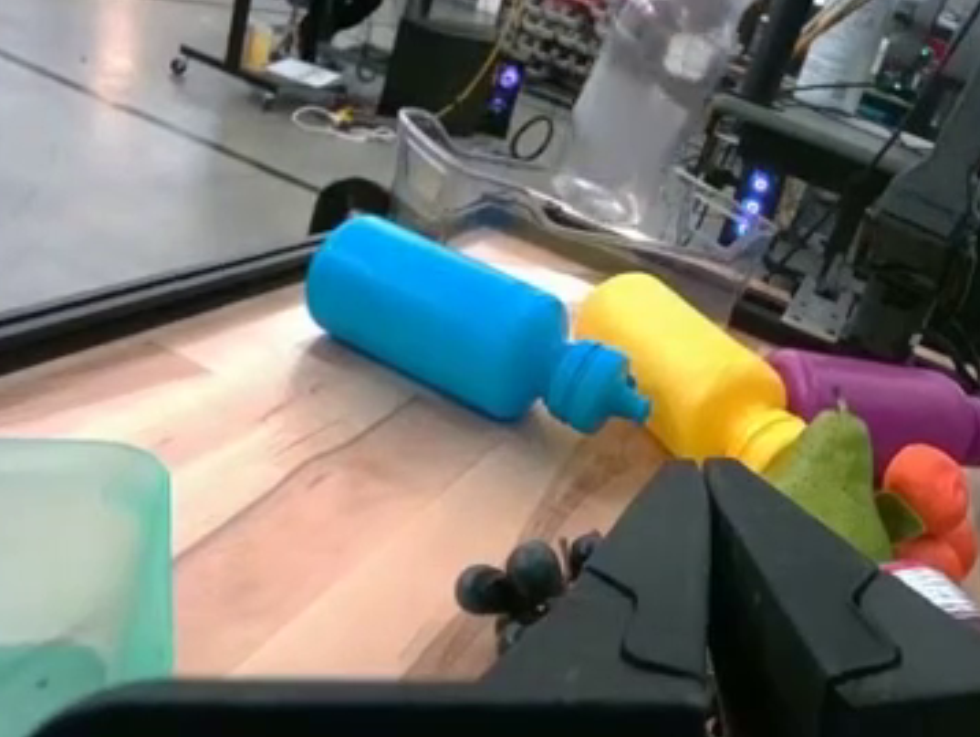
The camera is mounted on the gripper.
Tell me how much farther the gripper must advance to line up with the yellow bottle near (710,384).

Approx. 33.4 cm.

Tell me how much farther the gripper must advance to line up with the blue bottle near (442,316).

Approx. 34.6 cm.

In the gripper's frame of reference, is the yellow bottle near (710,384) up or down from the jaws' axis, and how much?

The TCP, moving up or down in the tool frame to center on the yellow bottle near (710,384), needs to go 12.8 cm down.

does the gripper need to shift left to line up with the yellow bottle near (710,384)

nope

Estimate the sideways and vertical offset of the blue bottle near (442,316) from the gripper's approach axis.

The in-plane displacement from the gripper axis to the blue bottle near (442,316) amounts to 10.7 cm left and 9.4 cm down.

